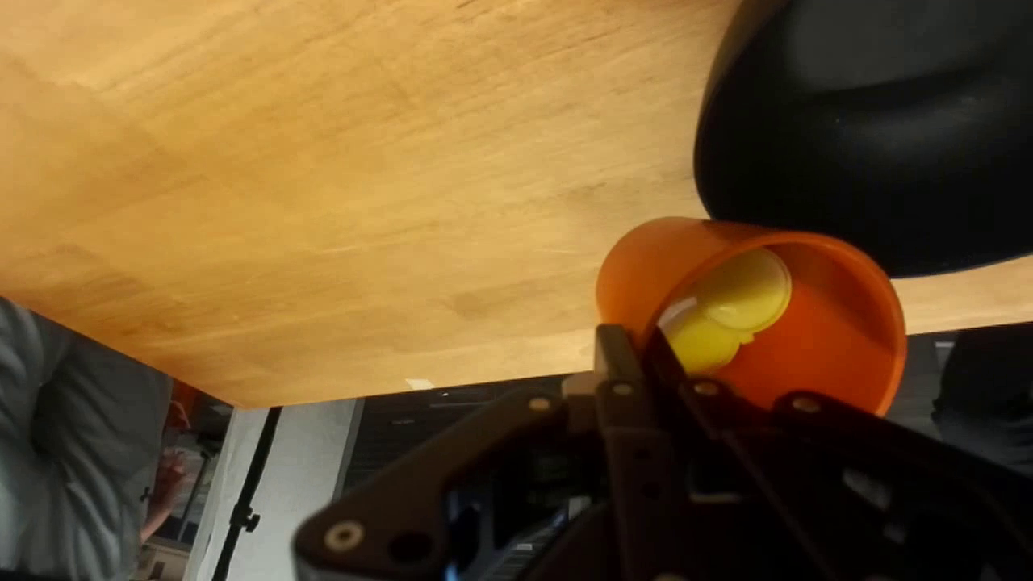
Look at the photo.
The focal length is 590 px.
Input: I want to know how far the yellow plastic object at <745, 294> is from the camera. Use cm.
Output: 19.8 cm
